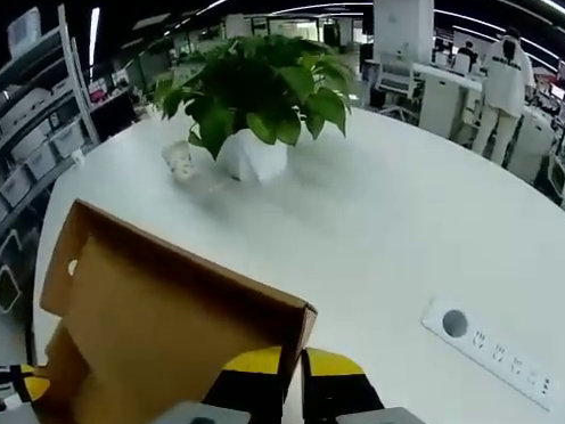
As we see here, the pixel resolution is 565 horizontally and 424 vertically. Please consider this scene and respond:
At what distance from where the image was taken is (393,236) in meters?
0.355

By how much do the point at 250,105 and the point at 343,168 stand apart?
0.252 m

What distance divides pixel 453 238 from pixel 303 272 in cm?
26.7

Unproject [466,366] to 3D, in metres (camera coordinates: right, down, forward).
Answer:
(0.224, 0.181, 0.182)

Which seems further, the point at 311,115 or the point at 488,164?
the point at 488,164

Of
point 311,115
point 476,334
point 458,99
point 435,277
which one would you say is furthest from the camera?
point 458,99

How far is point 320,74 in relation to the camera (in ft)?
1.147

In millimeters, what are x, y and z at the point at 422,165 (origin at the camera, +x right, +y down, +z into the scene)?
(334, -120, 507)

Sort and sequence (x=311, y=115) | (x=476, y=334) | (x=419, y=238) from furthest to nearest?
(x=311, y=115) → (x=419, y=238) → (x=476, y=334)

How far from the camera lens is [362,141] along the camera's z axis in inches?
23.95

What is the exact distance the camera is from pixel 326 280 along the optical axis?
31.0cm

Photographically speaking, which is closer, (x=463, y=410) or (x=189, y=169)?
(x=463, y=410)

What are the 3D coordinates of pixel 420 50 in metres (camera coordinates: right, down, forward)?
(2.447, -3.075, 3.149)

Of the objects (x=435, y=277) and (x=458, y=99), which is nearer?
(x=435, y=277)

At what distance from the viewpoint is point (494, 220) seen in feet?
1.153

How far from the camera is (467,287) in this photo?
263mm

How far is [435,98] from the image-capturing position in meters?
2.098

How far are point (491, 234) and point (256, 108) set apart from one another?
48.0cm

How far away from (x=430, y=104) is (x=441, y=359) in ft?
9.406

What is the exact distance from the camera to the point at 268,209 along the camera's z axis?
43.3 cm

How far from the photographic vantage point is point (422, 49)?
3147 millimetres

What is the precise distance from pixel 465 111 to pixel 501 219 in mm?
2862

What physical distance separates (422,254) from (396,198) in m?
0.136
